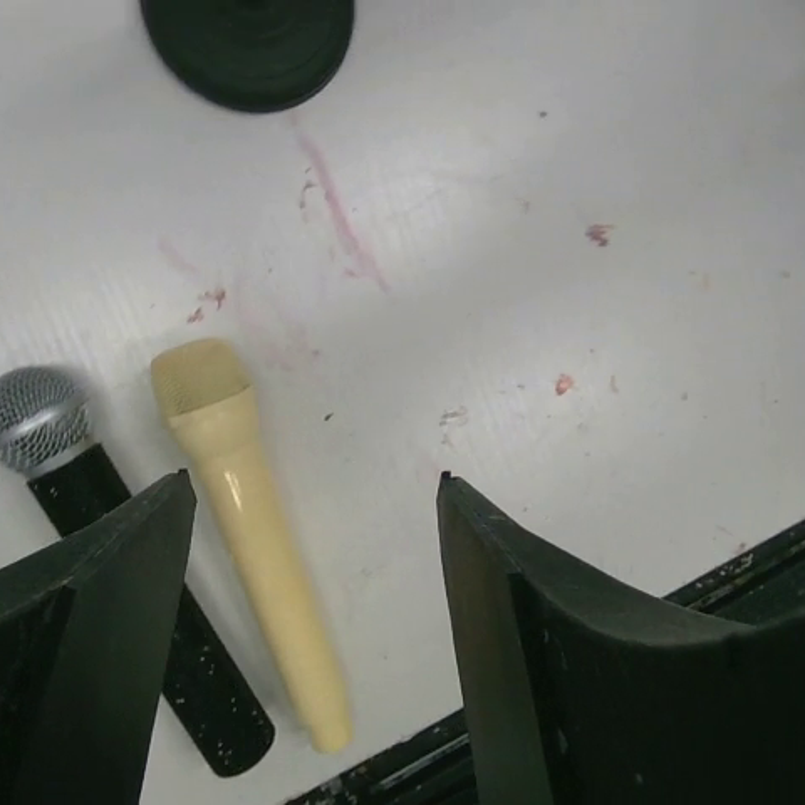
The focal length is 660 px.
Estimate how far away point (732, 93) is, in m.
0.41
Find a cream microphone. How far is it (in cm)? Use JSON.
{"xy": [202, 386], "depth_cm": 31.0}
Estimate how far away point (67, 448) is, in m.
0.30
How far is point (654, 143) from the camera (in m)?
0.40
